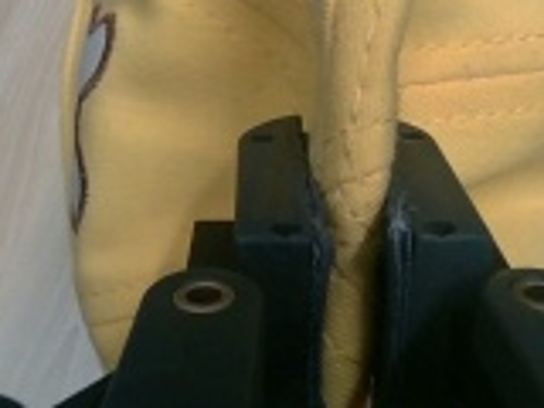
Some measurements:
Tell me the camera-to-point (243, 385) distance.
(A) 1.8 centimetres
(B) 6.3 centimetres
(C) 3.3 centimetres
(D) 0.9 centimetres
B
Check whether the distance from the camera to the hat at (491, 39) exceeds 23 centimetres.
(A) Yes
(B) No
B
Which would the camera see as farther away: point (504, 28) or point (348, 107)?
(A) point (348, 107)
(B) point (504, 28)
B
